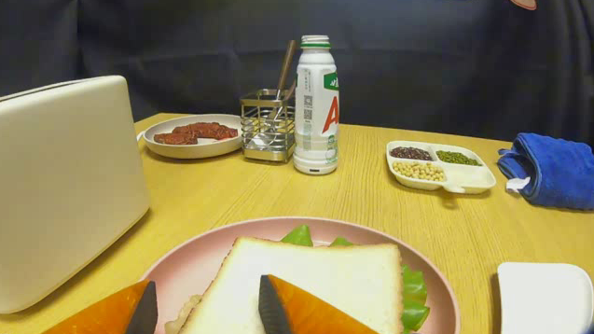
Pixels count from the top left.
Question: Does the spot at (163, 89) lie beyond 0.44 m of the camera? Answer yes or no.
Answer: yes

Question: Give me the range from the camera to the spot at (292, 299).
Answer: about 0.12 m

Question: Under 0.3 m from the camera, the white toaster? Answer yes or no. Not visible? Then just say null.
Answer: yes

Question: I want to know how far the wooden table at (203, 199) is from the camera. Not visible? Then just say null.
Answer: about 0.34 m

